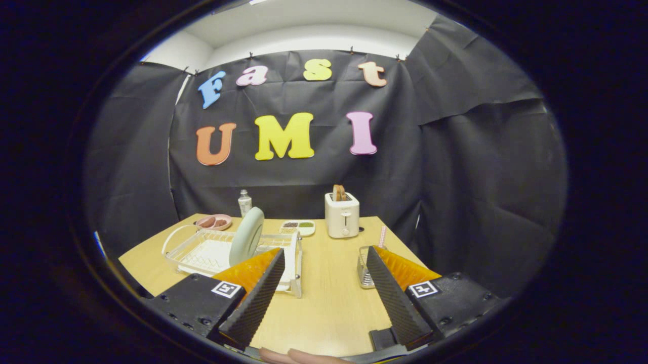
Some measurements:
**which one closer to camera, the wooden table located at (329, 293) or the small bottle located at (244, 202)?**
the wooden table

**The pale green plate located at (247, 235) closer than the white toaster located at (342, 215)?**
yes

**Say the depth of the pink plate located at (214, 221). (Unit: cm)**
73.2 centimeters

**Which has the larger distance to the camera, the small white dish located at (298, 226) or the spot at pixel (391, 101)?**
the spot at pixel (391, 101)

